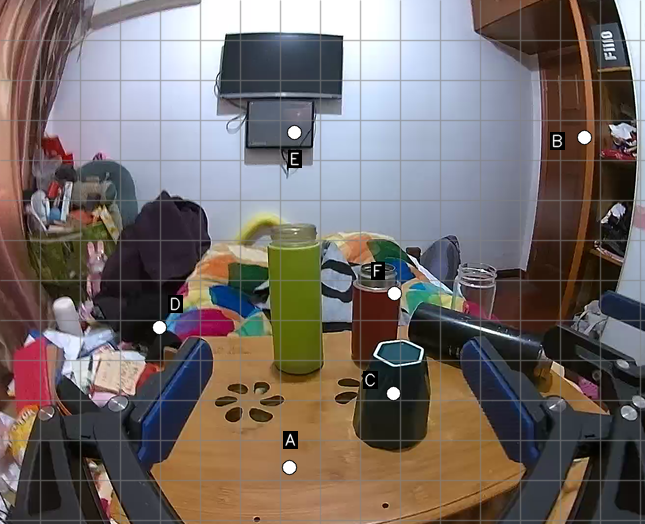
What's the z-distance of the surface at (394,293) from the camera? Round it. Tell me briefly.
Depth: 36 cm.
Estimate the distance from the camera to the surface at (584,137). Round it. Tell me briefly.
Around 146 cm.
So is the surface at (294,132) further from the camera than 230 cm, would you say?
No
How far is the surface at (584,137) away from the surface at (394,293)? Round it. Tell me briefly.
About 235 cm, straight-line.
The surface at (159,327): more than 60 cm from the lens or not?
Yes
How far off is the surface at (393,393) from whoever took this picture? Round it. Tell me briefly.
It's about 23 cm away.
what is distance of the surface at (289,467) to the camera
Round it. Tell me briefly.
22 cm.
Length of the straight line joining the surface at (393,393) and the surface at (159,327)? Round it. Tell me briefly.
~69 cm
